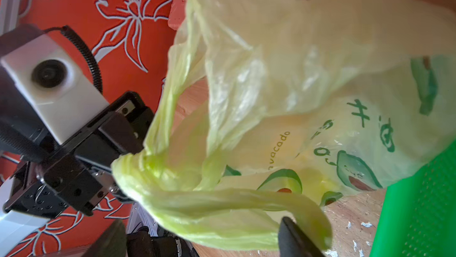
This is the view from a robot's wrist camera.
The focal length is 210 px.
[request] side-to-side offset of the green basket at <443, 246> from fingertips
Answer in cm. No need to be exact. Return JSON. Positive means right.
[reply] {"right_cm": 24}
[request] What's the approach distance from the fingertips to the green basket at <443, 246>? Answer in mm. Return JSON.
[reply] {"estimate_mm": 73}
